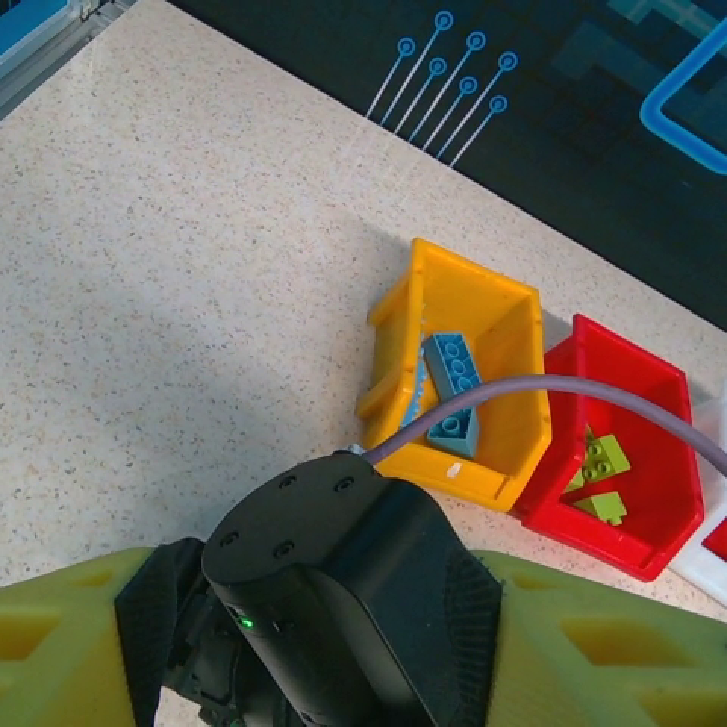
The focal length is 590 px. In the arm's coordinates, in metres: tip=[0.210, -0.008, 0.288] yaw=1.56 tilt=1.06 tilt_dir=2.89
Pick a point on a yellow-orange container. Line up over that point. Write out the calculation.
Yellow-orange container: pixel (402, 341)
Going straight down, the gripper lands at: (107, 669)
Error right in the image ≈ 0.159 m
Error up in the image ≈ 0.211 m
Image right, in the arm's axes = (cos(yaw), sin(yaw)) = (cos(1.56), sin(1.56)) = (0.011, 1.000)
Image up, in the arm's axes = (-sin(yaw), cos(yaw)) = (-1.000, 0.011)
Move = error right · image right + error up · image up = 0.159 · (0.011, 1.000) + 0.211 · (-1.000, 0.011) = (-0.209, 0.161) m
Target = tip + move = (0.210, -0.008) + (-0.209, 0.161) = (0.001, 0.153) m
Length of the move = √((-0.209)² + 0.161²) = 0.264 m
Lined up already (within 0.02 m)? 0.264 ≥ 0.02, so no
